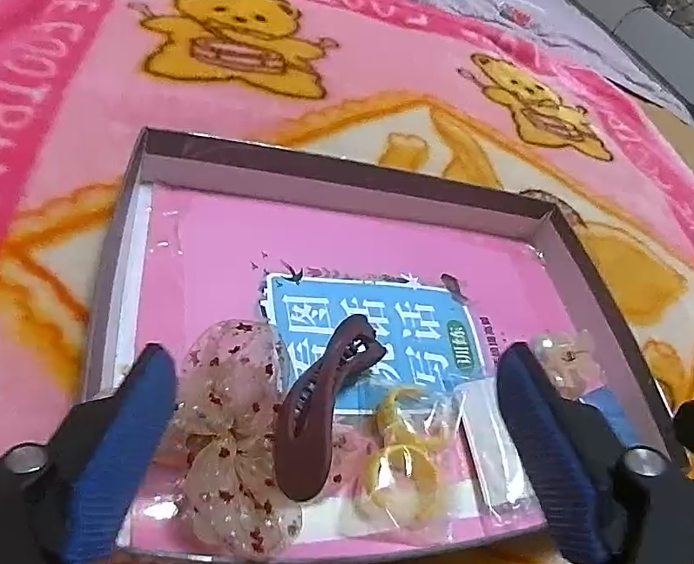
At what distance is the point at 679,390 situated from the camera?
354mm

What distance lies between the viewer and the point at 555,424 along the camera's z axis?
89 mm

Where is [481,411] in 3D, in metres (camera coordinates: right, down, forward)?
(0.068, 0.067, 0.265)

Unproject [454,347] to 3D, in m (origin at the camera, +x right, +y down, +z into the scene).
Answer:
(0.060, 0.037, 0.299)

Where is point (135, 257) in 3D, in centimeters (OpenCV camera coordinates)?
(-10.9, -1.1, 26.4)

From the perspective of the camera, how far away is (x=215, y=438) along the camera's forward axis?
0.615ft

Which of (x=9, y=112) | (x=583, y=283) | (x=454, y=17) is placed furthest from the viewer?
(x=454, y=17)

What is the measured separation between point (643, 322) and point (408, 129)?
0.26 meters

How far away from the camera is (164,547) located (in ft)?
0.59

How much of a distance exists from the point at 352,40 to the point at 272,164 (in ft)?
0.97

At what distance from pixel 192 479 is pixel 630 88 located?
1011 mm

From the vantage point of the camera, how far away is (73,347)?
8.71 inches

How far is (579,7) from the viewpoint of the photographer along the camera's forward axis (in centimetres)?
190.9

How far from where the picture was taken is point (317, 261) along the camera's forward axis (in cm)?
30.8

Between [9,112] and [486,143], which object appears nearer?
[9,112]

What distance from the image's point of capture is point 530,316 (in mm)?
344

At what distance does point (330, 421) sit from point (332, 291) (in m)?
0.11

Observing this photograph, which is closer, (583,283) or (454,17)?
(583,283)

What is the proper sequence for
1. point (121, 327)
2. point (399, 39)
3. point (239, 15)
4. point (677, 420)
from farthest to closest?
1. point (399, 39)
2. point (239, 15)
3. point (121, 327)
4. point (677, 420)

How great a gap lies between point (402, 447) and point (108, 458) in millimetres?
168

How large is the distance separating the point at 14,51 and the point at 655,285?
58.0 centimetres

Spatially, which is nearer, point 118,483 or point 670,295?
point 118,483

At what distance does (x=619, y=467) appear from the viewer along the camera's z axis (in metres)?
0.08
